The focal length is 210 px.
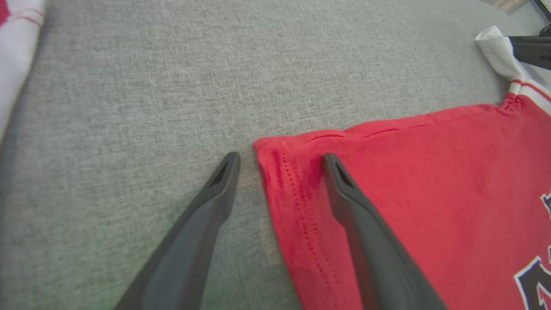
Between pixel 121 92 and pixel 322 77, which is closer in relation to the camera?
pixel 121 92

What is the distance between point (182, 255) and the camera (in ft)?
0.198

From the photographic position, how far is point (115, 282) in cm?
6.8

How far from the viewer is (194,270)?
61 mm

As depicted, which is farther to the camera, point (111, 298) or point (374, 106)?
point (374, 106)

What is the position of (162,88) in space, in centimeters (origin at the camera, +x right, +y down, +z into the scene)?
(-5.1, -2.7, 9.4)

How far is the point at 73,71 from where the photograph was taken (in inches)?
3.35

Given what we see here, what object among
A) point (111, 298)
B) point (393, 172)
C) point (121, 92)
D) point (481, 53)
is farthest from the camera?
point (481, 53)

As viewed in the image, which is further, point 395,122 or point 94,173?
point 395,122

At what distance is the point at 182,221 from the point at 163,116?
4.7 cm

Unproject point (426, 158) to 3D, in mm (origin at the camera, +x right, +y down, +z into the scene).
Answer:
(94, 6, 128)

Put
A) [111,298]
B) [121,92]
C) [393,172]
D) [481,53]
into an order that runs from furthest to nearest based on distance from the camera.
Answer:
1. [481,53]
2. [393,172]
3. [121,92]
4. [111,298]

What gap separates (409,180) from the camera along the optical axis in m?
0.118

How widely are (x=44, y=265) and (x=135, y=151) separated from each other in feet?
0.152

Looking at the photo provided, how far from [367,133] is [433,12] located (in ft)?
0.660

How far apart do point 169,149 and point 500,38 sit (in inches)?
12.83

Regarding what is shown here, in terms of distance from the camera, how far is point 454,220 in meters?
0.119

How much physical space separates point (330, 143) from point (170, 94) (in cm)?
8.1

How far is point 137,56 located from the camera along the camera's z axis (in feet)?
0.314

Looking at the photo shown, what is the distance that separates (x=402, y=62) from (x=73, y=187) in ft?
0.674

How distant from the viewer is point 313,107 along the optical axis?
0.382ft

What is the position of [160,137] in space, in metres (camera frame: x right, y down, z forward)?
(-0.048, -0.004, 0.087)

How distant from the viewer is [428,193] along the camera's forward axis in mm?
119
